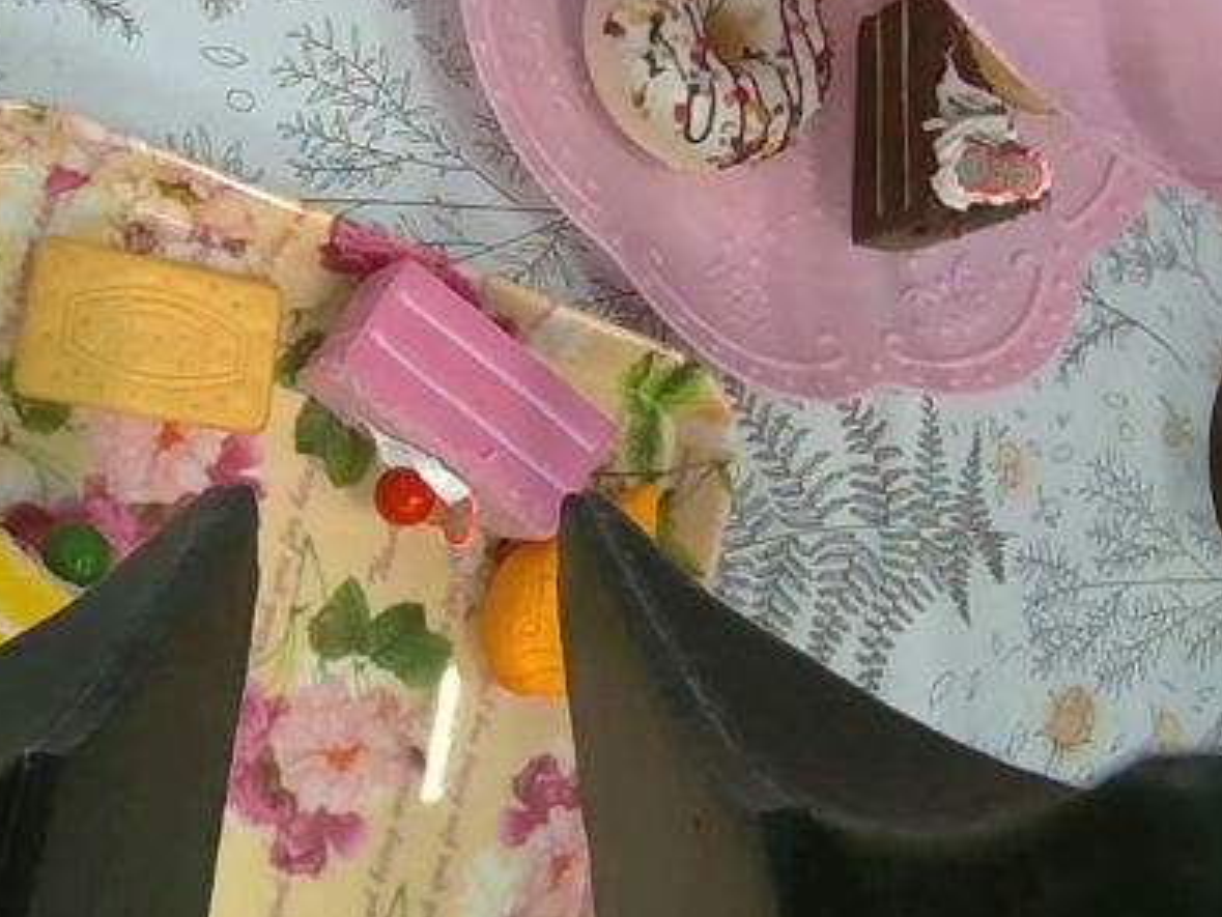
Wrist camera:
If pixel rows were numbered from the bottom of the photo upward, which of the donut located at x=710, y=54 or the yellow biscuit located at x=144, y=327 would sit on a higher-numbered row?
the donut

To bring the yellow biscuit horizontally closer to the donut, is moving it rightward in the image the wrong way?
no

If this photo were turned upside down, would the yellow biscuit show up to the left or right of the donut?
right

